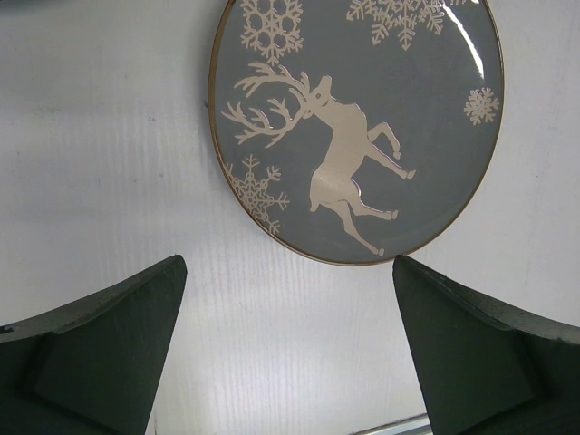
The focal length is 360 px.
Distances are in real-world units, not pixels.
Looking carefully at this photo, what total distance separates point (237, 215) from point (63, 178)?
10.1 cm

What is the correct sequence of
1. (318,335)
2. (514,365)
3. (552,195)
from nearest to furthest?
1. (514,365)
2. (318,335)
3. (552,195)

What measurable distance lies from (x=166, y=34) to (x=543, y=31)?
291 millimetres

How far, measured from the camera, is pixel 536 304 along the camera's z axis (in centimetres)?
35.7

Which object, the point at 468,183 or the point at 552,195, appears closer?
the point at 468,183

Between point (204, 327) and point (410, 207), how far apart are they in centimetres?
17.2

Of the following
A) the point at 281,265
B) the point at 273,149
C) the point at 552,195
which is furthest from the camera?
the point at 552,195

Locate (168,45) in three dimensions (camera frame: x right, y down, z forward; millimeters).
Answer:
(-70, -100, 199)

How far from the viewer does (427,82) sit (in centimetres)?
25.6

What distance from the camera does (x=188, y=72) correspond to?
20.5 centimetres

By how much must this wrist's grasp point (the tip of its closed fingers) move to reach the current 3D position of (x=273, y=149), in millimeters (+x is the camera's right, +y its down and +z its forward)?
(-10, -63, 72)

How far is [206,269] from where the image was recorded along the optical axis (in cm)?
23.6

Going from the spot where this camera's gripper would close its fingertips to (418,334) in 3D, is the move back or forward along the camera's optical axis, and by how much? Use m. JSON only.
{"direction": "back", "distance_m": 0.028}

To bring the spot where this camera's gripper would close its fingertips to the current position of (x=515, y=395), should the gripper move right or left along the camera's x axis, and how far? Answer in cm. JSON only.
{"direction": "right", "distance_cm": 4.5}

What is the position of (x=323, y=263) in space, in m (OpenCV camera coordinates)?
(0.023, 0.030, 0.263)

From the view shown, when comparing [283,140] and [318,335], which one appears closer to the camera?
[283,140]

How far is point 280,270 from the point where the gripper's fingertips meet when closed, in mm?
105

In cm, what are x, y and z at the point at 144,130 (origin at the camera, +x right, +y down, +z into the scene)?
(-8.6, -5.4, 20.5)

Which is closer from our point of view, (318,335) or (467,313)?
(467,313)

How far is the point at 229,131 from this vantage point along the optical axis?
20.4cm

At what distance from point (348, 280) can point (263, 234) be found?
0.079 m

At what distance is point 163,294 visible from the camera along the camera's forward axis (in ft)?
0.412

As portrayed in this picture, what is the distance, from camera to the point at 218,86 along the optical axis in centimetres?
19.3

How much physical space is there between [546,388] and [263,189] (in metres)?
0.178

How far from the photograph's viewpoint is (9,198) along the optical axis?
0.626 feet

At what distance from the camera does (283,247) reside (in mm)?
250

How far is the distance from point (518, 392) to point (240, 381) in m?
0.229
